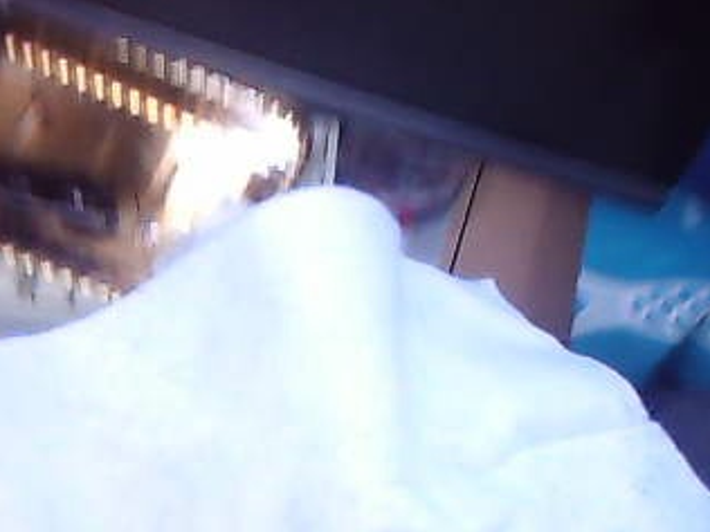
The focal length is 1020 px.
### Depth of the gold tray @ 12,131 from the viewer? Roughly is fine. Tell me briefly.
It's 57 centimeters away.

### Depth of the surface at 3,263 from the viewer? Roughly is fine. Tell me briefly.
It's 54 centimeters away.

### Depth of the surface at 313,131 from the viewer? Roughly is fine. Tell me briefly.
It's 58 centimeters away.

